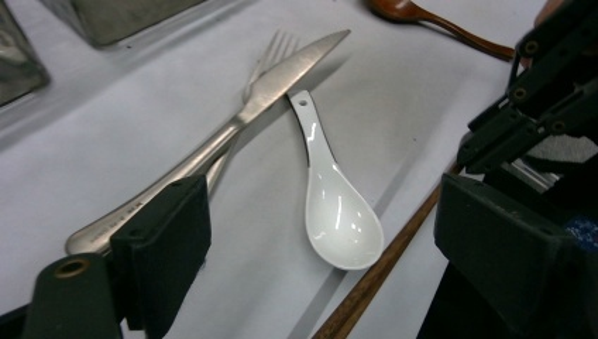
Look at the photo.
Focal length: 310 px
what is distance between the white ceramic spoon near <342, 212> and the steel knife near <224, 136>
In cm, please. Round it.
around 8 cm
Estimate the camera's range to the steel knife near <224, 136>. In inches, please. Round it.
around 7 in
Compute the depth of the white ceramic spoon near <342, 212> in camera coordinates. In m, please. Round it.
around 0.18 m
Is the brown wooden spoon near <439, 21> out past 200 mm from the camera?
yes
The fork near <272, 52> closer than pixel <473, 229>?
no
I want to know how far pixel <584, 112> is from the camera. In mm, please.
around 147 mm
